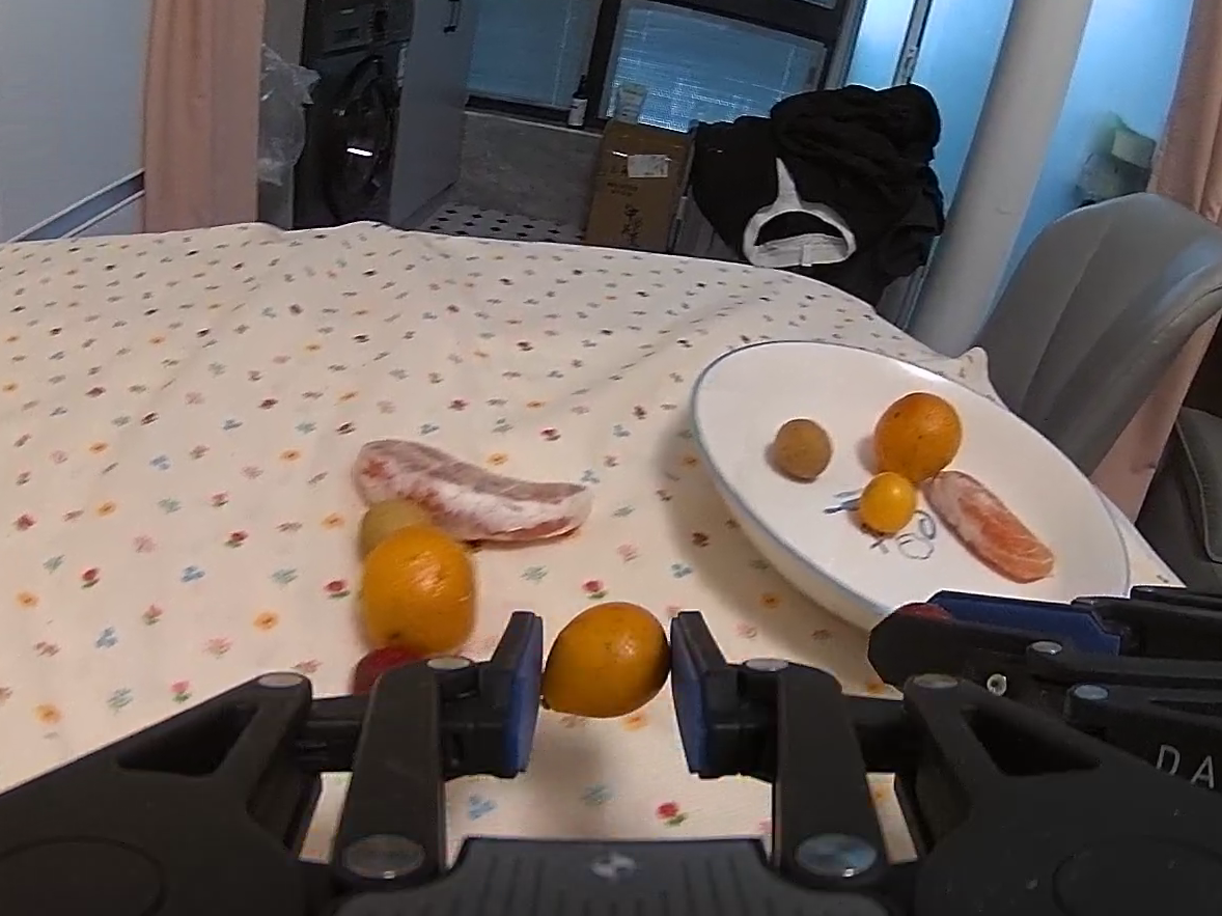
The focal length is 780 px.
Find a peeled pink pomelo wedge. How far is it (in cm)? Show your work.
Location: (473, 493)
Edges: (354, 470), (579, 527)
Size in the image = √((579 − 354)² + (527 − 470)²) = 232 px
True size ≈ 8.5 cm
Distance = focal length × true size / size in the image = 780 × 8.5 / 232 = 28.6 cm
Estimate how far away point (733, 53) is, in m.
2.484
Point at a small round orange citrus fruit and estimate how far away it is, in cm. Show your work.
Location: (607, 659)
Edges: (605, 603), (605, 718)
Size in the image = 718 − 603 = 115 px
True size ≈ 2.2 cm
Distance = focal length × true size / size in the image = 780 × 2.2 / 115 = 14.9 cm
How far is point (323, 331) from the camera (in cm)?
37.3
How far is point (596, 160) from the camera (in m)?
2.550
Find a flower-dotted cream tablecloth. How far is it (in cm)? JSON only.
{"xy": [100, 377], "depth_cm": 30.1}
